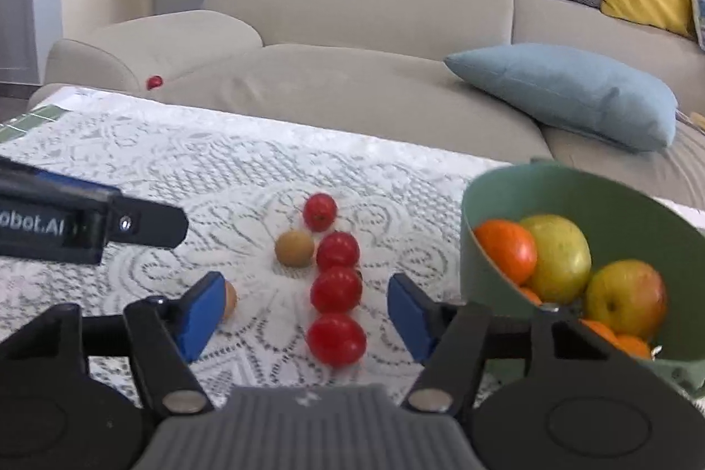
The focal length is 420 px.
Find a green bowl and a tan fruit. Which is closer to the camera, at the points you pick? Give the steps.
Green bowl: pixel (622, 225), depth: about 25.0 cm
Tan fruit: pixel (293, 248), depth: about 28.6 cm
Depths: 25.0 < 28.6
Closer: green bowl
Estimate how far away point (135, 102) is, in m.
0.610
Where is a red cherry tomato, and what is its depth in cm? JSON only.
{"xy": [337, 341], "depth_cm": 20.6}
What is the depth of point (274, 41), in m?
1.248
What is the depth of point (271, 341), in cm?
22.9
